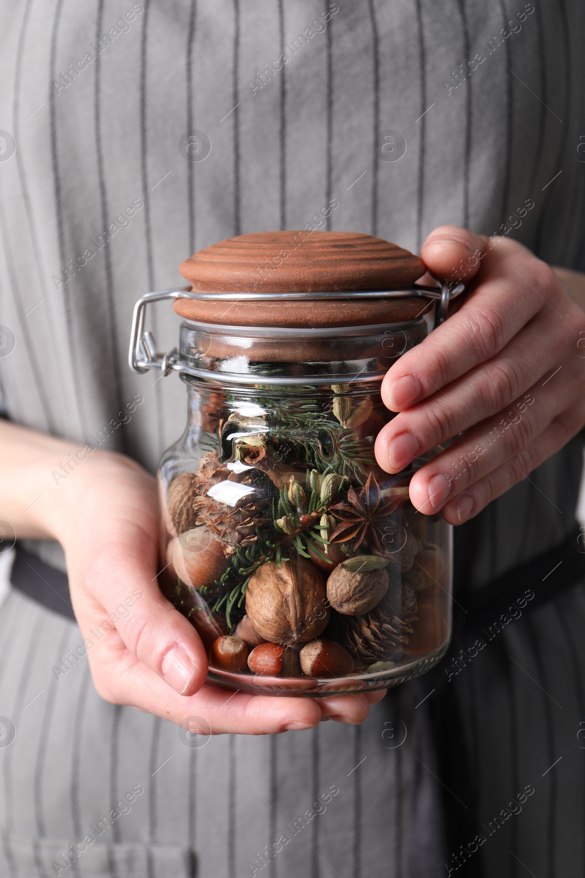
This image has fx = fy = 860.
Grasp planning: width of the star anise? Roughly is fine.
22 mm
gripper aperture needed for the glass jar? Roughly is fine.
106 mm
I want to know how far the pine cone @ (213,510) is from the camera. Roughly is fine.
321 mm
Depth reading at the wooden lid? Roughly is fine.
301 mm
If you measured from the camera, would the metal bail closure or the walnut @ (288,601) be closer?
the walnut
